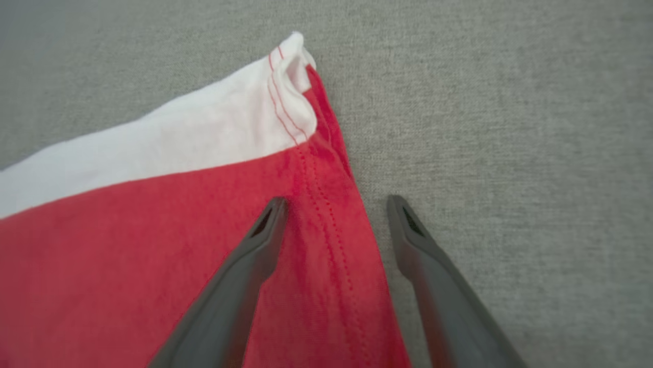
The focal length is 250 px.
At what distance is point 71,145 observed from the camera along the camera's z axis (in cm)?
12.7

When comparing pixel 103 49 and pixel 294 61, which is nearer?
pixel 294 61

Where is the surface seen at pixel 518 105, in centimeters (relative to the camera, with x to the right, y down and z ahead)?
(7.4, -2.9, 9.4)

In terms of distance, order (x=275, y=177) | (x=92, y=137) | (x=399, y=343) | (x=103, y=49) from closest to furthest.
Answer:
(x=399, y=343)
(x=275, y=177)
(x=92, y=137)
(x=103, y=49)

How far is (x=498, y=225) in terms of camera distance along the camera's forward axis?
0.09 m

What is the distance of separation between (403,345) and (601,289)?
0.07 meters

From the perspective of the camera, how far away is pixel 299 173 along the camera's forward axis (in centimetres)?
10.0

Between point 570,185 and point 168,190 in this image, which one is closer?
point 570,185

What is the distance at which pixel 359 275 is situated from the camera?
87 millimetres

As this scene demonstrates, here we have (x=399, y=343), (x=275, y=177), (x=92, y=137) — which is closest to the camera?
(x=399, y=343)

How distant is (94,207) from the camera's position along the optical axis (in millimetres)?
114

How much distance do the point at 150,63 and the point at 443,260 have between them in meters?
0.17

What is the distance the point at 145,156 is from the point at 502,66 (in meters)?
0.16

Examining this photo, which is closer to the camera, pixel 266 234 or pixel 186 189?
pixel 266 234

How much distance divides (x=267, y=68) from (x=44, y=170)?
0.428ft

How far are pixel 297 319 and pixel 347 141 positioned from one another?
6.8 cm

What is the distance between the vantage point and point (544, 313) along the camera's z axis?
77 millimetres

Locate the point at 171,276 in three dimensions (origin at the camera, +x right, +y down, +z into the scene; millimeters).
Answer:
(-60, 37, 98)

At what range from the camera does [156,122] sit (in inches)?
4.62

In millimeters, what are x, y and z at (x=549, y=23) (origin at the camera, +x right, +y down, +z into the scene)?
(94, -66, 100)

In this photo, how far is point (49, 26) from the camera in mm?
179

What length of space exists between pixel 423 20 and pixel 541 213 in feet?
0.30

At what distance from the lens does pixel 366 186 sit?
0.317ft
